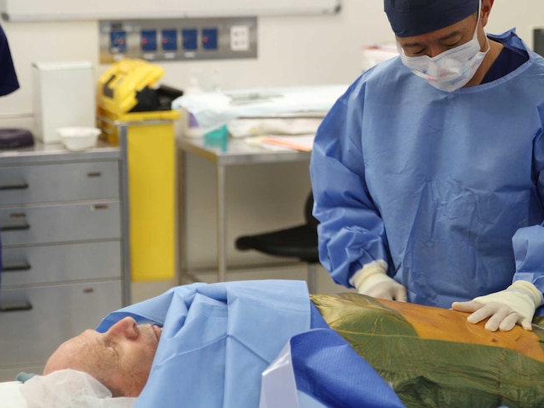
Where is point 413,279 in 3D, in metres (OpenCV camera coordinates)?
(0.28, 0.15, 1.82)

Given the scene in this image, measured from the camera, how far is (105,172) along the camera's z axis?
3116 mm

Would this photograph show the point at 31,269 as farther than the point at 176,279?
No

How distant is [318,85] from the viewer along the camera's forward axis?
3783 mm

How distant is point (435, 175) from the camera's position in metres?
1.78

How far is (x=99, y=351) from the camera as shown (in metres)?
1.57

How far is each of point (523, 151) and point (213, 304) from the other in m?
0.65

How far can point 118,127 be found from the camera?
3121 millimetres

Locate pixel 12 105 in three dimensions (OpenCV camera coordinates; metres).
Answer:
(-0.99, -0.37, 3.43)

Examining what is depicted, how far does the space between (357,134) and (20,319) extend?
5.53 feet

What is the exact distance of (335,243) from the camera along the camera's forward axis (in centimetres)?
186

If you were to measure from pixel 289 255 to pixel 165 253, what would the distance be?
46cm

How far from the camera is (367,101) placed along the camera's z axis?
6.12 feet

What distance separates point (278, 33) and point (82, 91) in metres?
0.90

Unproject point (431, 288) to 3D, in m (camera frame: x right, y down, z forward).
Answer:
(0.32, 0.17, 1.80)

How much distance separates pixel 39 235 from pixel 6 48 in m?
0.71

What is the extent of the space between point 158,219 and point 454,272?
1717 mm

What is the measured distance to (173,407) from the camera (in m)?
1.36

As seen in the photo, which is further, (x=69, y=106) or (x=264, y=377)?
(x=69, y=106)

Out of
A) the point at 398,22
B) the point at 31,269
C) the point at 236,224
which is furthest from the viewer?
the point at 236,224

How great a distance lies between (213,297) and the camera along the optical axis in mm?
1530

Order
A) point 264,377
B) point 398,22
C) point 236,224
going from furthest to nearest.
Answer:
point 236,224 > point 398,22 > point 264,377
